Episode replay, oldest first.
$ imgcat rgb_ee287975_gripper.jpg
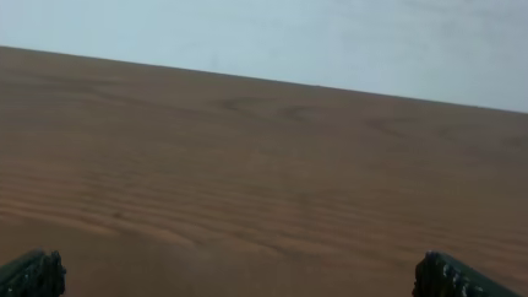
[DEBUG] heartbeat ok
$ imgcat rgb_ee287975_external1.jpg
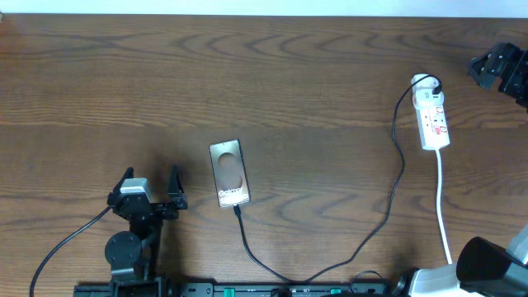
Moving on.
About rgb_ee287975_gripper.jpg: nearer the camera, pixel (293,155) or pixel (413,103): Pixel (293,155)
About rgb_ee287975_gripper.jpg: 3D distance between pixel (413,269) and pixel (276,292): 119 millimeters
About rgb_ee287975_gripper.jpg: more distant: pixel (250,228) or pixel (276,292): Pixel (250,228)
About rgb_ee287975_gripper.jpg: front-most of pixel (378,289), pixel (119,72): Pixel (378,289)
